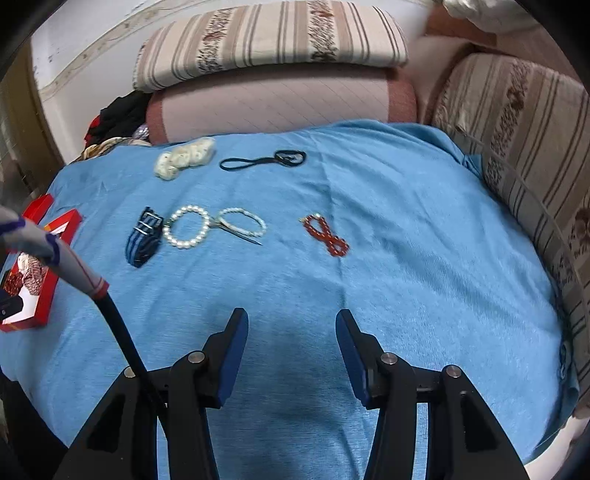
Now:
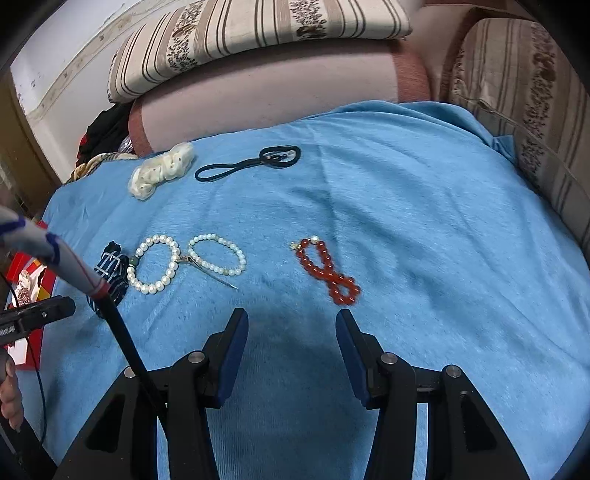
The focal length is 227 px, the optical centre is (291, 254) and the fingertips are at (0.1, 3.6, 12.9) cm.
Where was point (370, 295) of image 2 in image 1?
[356, 251]
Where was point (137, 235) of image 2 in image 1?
[167, 206]
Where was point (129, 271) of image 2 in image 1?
[166, 231]
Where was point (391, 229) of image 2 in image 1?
[371, 212]
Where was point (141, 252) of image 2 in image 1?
[176, 217]
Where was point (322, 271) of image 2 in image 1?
[322, 235]
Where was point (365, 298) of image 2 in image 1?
[352, 253]
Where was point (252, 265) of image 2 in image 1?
[271, 230]
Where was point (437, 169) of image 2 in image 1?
[410, 177]
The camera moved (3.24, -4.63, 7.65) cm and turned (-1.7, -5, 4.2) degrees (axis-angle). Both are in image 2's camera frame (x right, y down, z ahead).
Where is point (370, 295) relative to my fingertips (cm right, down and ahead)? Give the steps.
Match in image 1: (356, 251)
Lens distortion: small
Without the rotation = (356, 251) rotated by (1.7, 5, -4.2) degrees = (377, 238)
Parallax in y = 238 - 295 = -57 px
Pixels from centre = 238 - 254 = -16 px
Depth = (focal length * move down - pixels from centre * move ahead) / parallax = (227 * (-4.63) - (-16) * 7.65) / (-57) = (-1051.01 - (-122.4)) / (-57) = -928.61 / (-57) = 16.3 cm
Right of the camera: about 6.0 cm
Down from the camera: about 3.1 cm
Offset = (right, down, depth) - fingertips = (6.0, 3.1, 16.3) - (0.1, 3.6, 12.9) = (5.9, -0.5, 3.4) cm
Would the fingertips close on that exact spot? no
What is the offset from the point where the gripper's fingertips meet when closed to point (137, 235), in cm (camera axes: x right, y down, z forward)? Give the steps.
Match in image 1: (167, 206)
Lens distortion: too large to triangulate
Depth by eye: about 25.6 cm
Right of the camera: about -20.9 cm
Down from the camera: about -2.6 cm
Offset = (right, down, depth) - fingertips = (-20.9, -2.6, 25.6) - (0.1, 3.6, 12.9) = (-21.0, -6.2, 12.7) cm
Would the fingertips close on that exact spot? no
